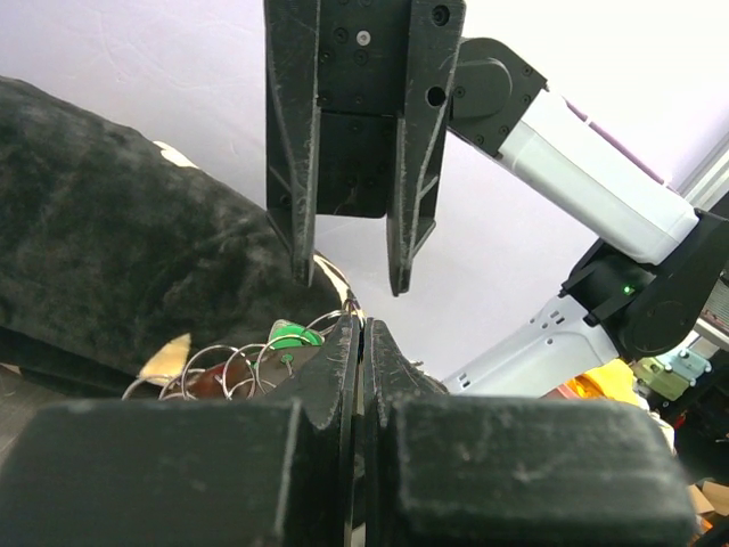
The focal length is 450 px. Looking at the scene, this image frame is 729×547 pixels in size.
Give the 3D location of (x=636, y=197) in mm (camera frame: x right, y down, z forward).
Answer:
(199, -57, 324)

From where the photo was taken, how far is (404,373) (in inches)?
3.74

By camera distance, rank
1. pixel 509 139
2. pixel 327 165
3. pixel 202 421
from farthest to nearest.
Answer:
1. pixel 509 139
2. pixel 327 165
3. pixel 202 421

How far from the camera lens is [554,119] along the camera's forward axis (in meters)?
0.29

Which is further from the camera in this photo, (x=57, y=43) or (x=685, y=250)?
(x=57, y=43)

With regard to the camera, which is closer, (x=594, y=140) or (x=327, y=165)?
(x=327, y=165)

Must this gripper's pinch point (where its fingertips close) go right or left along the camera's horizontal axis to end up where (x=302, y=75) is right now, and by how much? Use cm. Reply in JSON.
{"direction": "left", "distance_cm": 2.2}

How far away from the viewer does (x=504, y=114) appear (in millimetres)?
278

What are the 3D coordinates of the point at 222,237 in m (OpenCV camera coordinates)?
(-0.137, -0.037, 0.432)

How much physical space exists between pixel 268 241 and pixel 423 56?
1.030ft

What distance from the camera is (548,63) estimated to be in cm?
59.9

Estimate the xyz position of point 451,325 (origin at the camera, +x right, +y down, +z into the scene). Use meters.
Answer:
(0.148, 0.085, 0.761)

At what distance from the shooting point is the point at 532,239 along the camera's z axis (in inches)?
27.77

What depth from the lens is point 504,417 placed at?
0.03m

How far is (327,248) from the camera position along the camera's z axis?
0.71m

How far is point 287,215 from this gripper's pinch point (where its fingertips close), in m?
0.08

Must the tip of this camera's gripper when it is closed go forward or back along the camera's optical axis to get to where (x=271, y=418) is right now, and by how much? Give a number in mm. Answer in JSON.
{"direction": "back", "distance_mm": 115}

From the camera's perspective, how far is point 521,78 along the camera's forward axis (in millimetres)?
270

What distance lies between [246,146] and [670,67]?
59.9cm

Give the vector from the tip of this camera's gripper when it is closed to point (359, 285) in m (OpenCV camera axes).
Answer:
(-0.006, -0.001, 0.583)

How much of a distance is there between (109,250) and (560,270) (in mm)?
639

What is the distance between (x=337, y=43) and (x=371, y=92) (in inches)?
0.96

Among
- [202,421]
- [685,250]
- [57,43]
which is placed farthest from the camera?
[57,43]

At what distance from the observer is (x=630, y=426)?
1.32 inches

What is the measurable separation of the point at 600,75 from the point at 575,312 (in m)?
0.40

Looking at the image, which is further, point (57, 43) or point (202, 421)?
point (57, 43)
